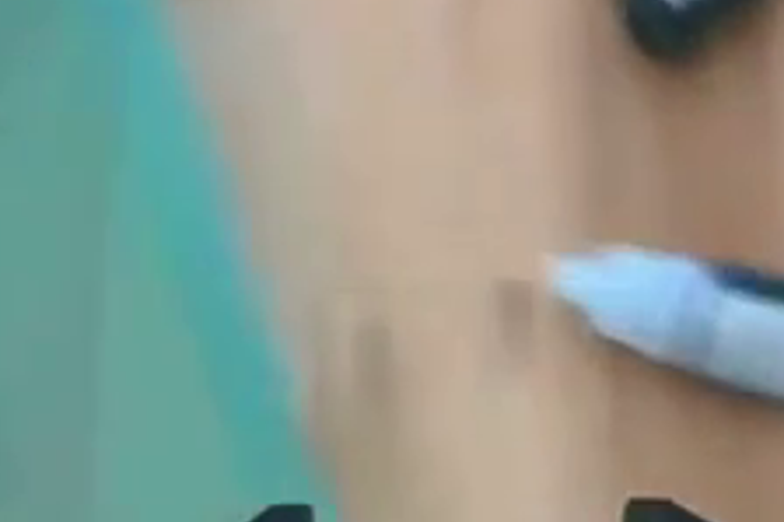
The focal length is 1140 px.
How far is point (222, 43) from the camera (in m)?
0.237
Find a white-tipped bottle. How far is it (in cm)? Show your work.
Position in the image: (740, 327)
Opposite edges: (690, 370), (716, 265)
Span in pixels = √((716 - 690)² + (370 - 265)²) = 108 px
Physical span ≈ 1.7 cm
Depth = focal length · physical span / span in pixels = 1140 · 1.7 / 108 = 17.9 cm
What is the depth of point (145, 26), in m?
0.242
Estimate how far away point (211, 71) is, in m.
0.236
